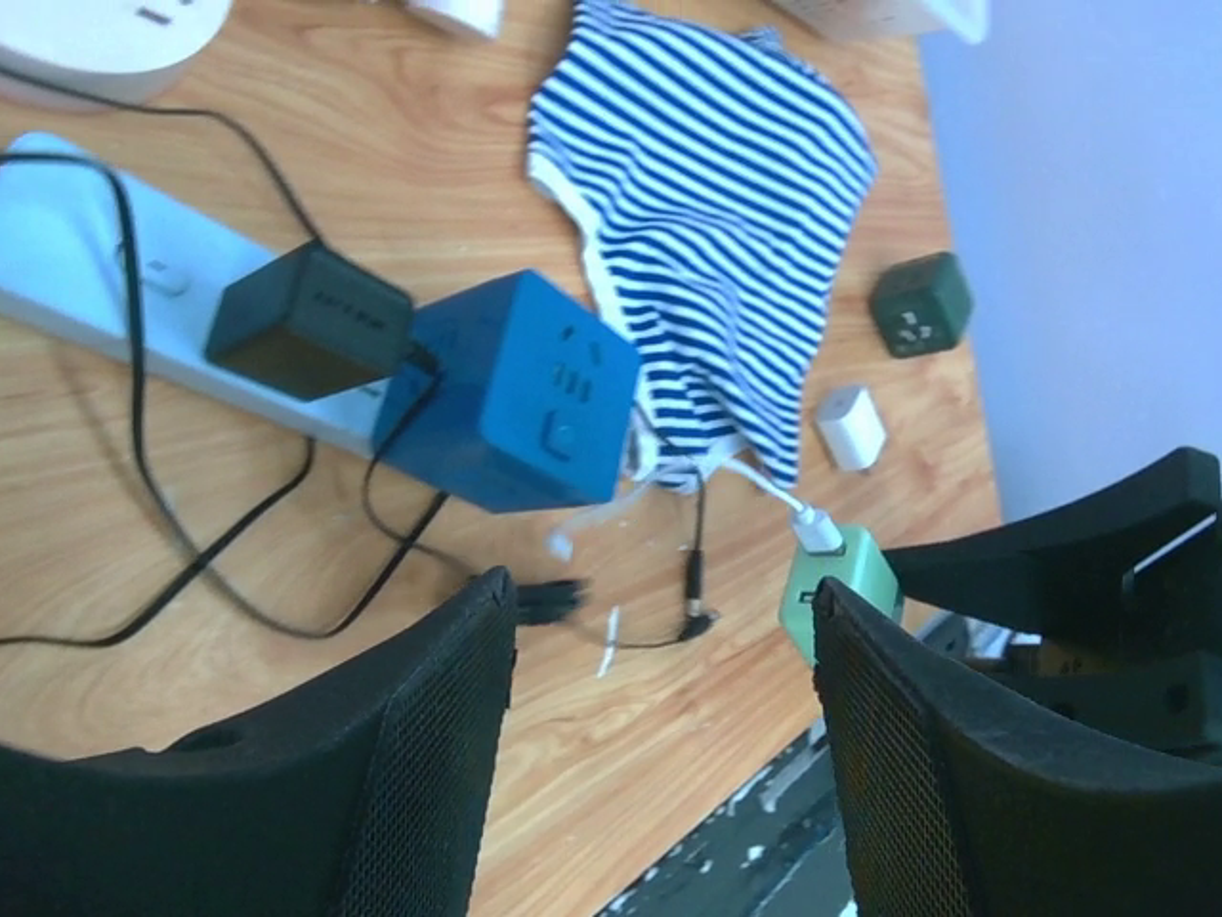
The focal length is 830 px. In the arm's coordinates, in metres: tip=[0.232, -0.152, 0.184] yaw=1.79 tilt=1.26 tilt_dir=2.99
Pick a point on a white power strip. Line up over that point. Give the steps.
White power strip: at (39, 249)
Spot straight below the gripper: (250, 595)
Offset right in the picture ≈ -0.076 m
Offset up in the picture ≈ 0.081 m
Picture right, in the arm's axes = (cos(yaw), sin(yaw)) = (cos(1.79), sin(1.79)) = (-0.217, 0.976)
Picture up, in the arm's axes = (-sin(yaw), cos(yaw)) = (-0.976, -0.217)
Move = offset right × picture right + offset up × picture up = -0.076 × (-0.217, 0.976) + 0.081 × (-0.976, -0.217) = (-0.063, -0.092) m
New position = tip + move = (0.232, -0.152) + (-0.063, -0.092) = (0.169, -0.244) m
Length of the move = √((-0.063)² + (-0.092)²) = 0.112 m
Lined up to begin with (within 0.02 m)? 0.112 ≥ 0.02, so no
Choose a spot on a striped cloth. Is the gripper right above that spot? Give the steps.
Striped cloth: at (701, 161)
Spot straight below the gripper: (250, 595)
Offset right in the picture ≈ 0.199 m
Offset up in the picture ≈ 0.244 m
Picture right, in the arm's axes = (cos(yaw), sin(yaw)) = (cos(1.79), sin(1.79)) = (-0.217, 0.976)
Picture up, in the arm's axes = (-sin(yaw), cos(yaw)) = (-0.976, -0.217)
Move = offset right × picture right + offset up × picture up = 0.199 × (-0.217, 0.976) + 0.244 × (-0.976, -0.217) = (-0.281, 0.141) m
New position = tip + move = (0.232, -0.152) + (-0.281, 0.141) = (-0.049, -0.011) m
Length of the move = √((-0.281)² + 0.141²) = 0.314 m
Lined up (within 0.02 m)? 0.314 ≥ 0.02, so no
